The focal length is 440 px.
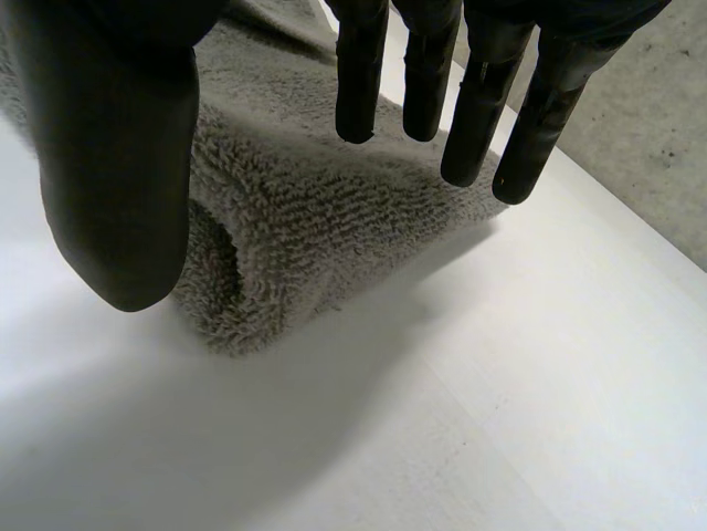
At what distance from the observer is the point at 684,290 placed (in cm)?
48.7

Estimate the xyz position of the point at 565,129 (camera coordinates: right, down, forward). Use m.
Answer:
(0.308, -0.188, 0.618)

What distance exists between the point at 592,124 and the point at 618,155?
2.14 inches

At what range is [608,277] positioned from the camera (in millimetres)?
441

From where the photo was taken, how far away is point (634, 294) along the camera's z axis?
440mm

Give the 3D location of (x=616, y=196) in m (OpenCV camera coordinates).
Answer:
(0.368, -0.090, 0.594)

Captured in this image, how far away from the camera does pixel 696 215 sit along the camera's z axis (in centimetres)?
54.5

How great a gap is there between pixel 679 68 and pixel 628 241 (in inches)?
8.80

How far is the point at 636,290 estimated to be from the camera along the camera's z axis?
0.447 metres

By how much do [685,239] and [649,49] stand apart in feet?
0.802

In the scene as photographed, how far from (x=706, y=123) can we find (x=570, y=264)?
0.940 ft

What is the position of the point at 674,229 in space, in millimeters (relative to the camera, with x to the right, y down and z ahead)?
(424, -42, 563)

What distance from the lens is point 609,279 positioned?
0.439 metres

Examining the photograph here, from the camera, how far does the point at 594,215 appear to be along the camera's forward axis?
51.5 cm

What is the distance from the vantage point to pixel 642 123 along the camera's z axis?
21.98 inches

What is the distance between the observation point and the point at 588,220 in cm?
49.9
